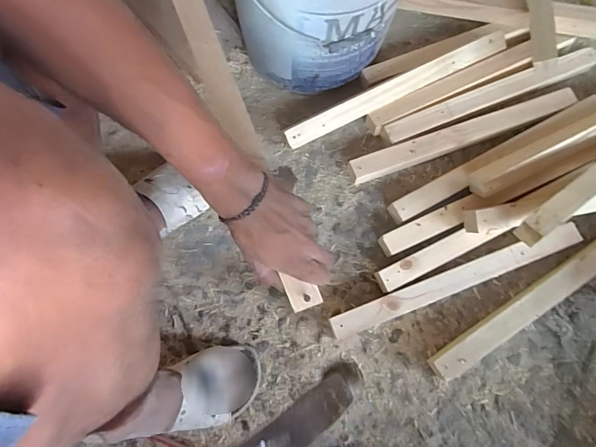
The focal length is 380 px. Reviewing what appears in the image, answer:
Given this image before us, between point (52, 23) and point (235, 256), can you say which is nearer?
point (52, 23)

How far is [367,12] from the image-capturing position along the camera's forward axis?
0.54 meters

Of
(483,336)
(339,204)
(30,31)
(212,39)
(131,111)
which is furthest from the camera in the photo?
(339,204)

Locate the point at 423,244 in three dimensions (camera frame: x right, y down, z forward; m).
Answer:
(0.207, 0.035, 0.616)

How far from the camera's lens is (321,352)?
60.0cm

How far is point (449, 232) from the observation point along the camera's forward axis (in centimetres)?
62.1

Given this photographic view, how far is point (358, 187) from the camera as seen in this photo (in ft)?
2.20

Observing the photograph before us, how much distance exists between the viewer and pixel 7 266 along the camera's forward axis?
0.11 metres

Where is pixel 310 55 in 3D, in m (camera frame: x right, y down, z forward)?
(0.021, -0.271, 0.605)

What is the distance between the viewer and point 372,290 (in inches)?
24.66

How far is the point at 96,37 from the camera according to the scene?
0.782ft

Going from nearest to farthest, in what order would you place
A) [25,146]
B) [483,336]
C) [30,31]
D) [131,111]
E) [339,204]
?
[25,146] < [30,31] < [131,111] < [483,336] < [339,204]

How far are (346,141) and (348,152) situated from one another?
0.074 ft

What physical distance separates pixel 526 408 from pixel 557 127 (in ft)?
1.57

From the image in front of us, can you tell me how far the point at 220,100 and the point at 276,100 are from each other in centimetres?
30.4

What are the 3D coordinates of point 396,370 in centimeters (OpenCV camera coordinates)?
(15.7, 23.3, 59.5)

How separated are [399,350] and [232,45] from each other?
24.64 inches

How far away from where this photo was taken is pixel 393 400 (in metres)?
0.59

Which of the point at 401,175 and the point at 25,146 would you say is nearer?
the point at 25,146

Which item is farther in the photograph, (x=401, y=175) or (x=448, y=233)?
(x=401, y=175)

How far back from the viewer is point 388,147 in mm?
651

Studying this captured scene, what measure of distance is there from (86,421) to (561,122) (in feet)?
2.63

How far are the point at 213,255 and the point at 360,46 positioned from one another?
0.42 metres
